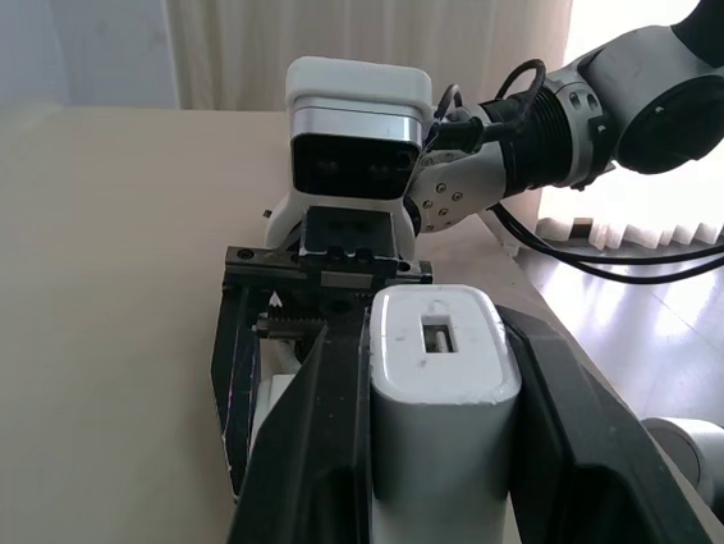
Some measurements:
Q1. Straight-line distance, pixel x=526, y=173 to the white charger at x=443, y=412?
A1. Close to 23.9 cm.

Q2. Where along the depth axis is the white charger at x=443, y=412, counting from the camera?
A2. Its depth is about 6.9 cm.

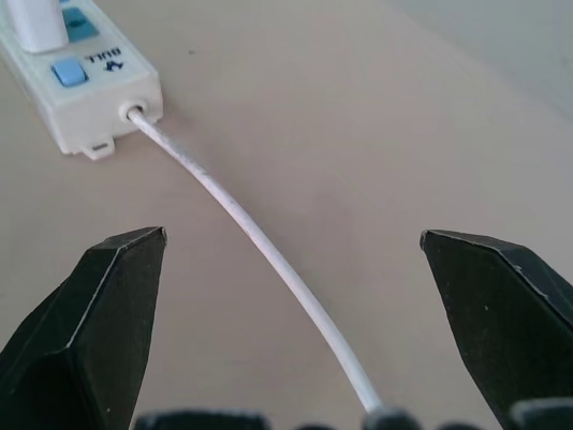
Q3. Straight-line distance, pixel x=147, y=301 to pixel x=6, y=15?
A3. Close to 23.4 cm.

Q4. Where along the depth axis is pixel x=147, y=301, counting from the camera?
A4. Its depth is about 9.0 cm.

